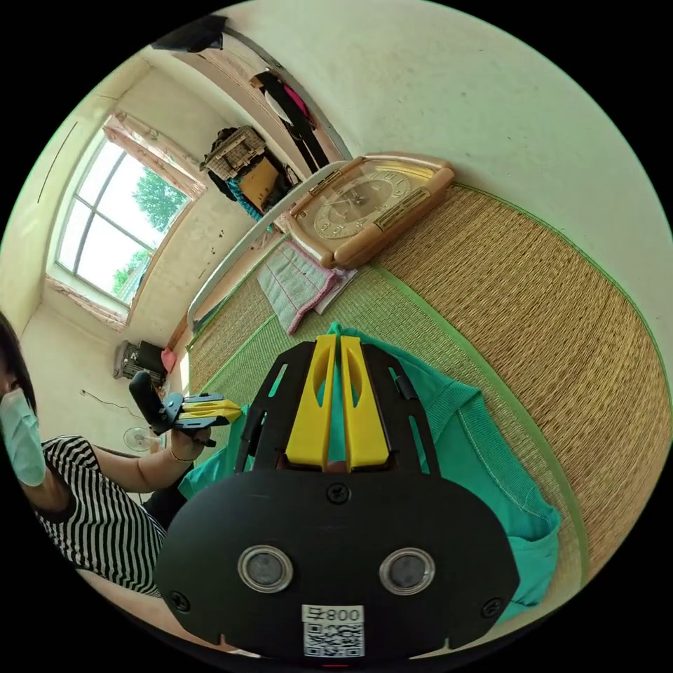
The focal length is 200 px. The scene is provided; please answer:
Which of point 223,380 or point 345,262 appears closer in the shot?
point 345,262

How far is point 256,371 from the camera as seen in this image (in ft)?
1.239

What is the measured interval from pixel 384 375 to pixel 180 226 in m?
2.748

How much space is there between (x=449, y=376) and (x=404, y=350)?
0.200 feet

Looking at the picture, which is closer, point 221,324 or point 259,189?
point 221,324

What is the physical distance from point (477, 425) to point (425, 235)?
286mm

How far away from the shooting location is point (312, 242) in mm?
343

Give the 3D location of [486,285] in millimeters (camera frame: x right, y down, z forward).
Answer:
(190, -72, 203)

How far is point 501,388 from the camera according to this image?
6.38 inches

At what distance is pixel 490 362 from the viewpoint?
179 millimetres

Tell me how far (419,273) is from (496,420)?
21.6 centimetres

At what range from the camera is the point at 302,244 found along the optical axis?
1.188 ft

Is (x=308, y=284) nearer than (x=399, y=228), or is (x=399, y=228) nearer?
(x=399, y=228)

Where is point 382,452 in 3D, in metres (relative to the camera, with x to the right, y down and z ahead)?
(0.015, 0.038, 0.060)

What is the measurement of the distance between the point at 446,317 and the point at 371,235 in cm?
16.0

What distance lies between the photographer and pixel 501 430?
147mm

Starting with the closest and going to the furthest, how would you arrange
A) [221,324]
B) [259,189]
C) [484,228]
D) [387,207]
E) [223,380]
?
[484,228], [387,207], [223,380], [221,324], [259,189]

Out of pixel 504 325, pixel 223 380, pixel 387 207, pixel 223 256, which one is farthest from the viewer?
pixel 223 256

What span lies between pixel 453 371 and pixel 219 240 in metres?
2.690

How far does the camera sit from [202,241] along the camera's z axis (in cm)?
187.1

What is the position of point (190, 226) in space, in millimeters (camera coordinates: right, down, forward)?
(-1724, -1335, 1665)

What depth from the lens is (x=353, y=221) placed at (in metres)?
0.342

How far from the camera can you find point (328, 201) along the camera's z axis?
41.5cm
